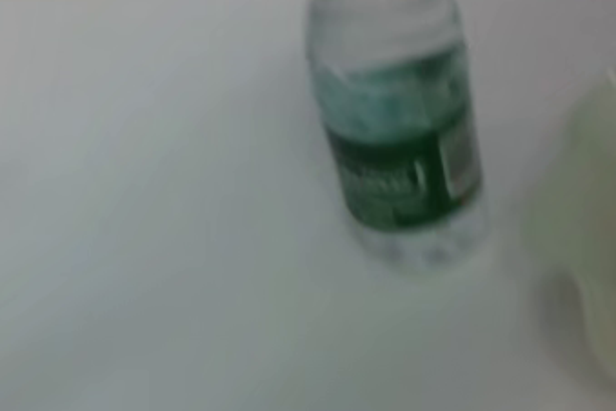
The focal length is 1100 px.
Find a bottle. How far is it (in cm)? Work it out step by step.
Location: (393, 104)
Endpoints: (311, 85), (468, 66)
Apparent size = √((468 − 311)² + (85 − 66)²) = 158 px
Real size ≈ 5.7 cm
Distance from the camera = focal length × real size ÷ apparent size = 1100 × 5.7 ÷ 158 = 39.7 cm
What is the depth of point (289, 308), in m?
0.475
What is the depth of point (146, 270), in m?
0.515
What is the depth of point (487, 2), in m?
0.554
